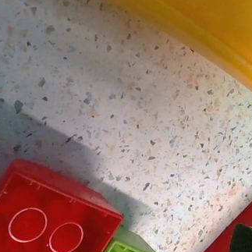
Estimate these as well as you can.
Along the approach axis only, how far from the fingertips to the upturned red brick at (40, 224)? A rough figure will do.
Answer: 1 cm
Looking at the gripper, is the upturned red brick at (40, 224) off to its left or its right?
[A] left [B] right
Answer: [A]
